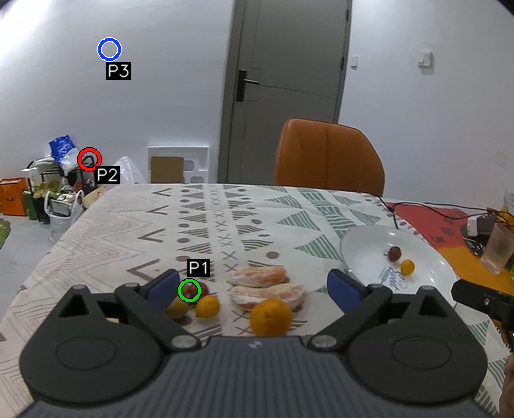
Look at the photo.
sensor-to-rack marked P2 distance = 146.7 cm.
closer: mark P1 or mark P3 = Mark P1.
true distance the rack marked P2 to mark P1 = 177.3 cm.
